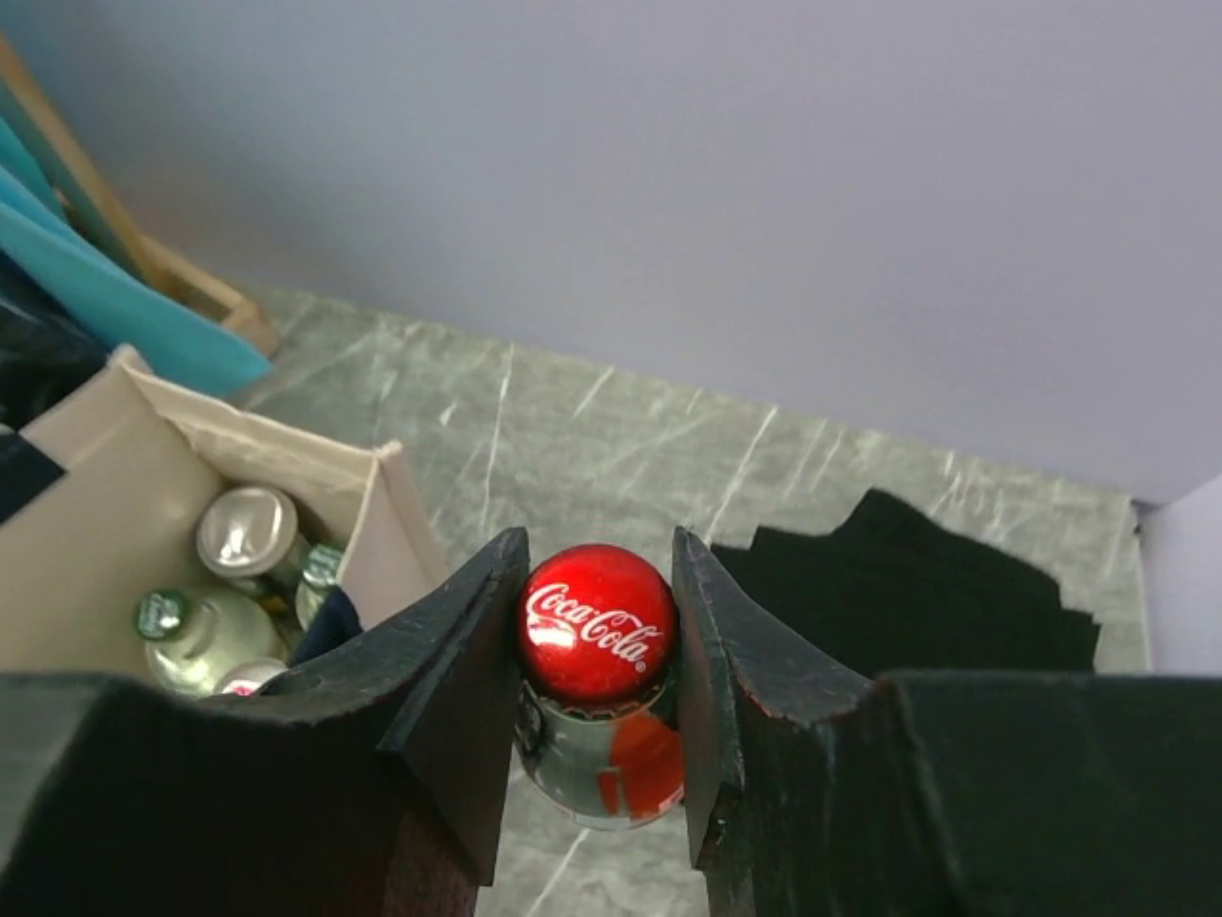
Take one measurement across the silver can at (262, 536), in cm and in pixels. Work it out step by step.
Actual size ≈ 5.6 cm
Opposite edges: (231, 583), (288, 497)
Size in pixels = √((288 − 231)² + (583 − 497)²) = 103 px
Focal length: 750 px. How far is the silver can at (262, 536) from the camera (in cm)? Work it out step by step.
Depth = focal length × actual size ÷ size in pixels = 750 × 5.6 ÷ 103 = 40.8 cm
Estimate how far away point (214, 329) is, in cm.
37.7
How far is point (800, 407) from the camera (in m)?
0.669
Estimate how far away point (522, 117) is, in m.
0.484
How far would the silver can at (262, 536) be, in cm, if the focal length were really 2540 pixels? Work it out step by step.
Depth = focal length × actual size ÷ size in pixels = 2540 × 5.6 ÷ 103 = 138.1 cm
